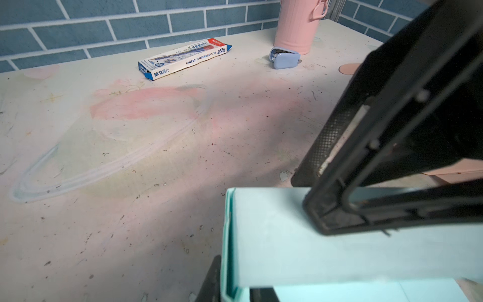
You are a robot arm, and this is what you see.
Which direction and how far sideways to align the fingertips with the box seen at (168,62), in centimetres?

12.2 centimetres left or so.

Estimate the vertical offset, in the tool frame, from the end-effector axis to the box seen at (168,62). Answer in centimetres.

You'd move 10.6 centimetres up.

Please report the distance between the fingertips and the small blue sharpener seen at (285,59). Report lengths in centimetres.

That's about 37.7 centimetres.

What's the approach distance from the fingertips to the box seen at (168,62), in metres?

0.310 metres along the approach axis.

